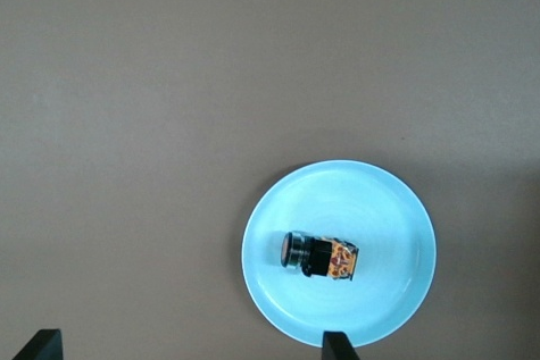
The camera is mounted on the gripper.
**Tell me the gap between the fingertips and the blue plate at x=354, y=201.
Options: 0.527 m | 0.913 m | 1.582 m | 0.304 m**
0.304 m

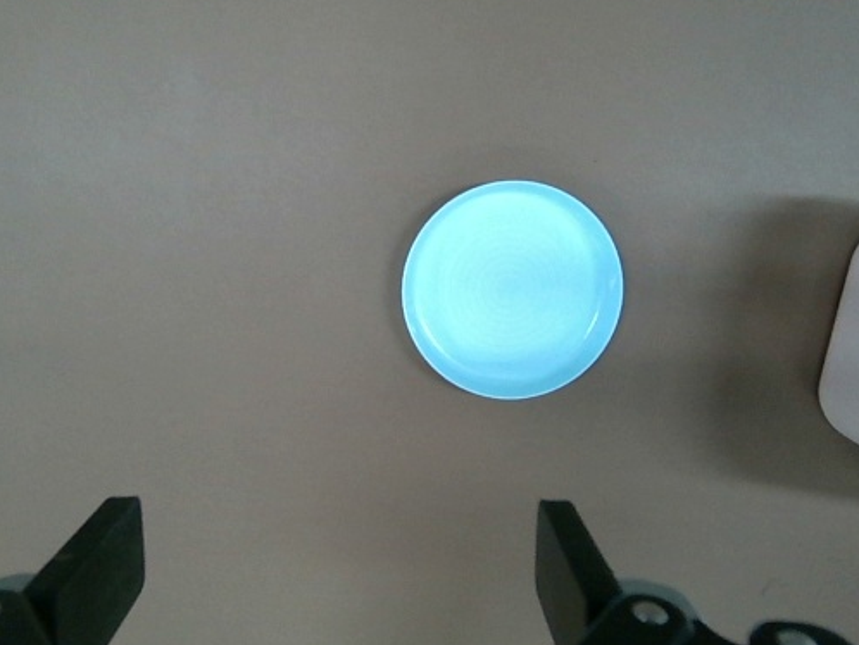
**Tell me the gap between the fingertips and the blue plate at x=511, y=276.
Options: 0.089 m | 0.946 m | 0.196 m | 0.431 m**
0.431 m

